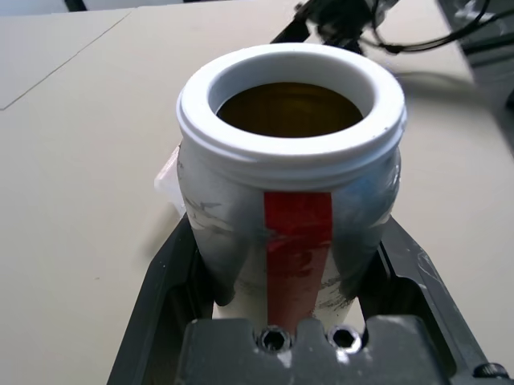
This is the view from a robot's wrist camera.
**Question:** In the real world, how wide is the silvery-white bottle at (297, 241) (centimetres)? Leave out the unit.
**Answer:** 4.9

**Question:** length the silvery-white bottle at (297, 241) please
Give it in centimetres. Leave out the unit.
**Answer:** 7.7

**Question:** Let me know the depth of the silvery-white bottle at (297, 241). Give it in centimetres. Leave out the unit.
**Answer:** 6.4

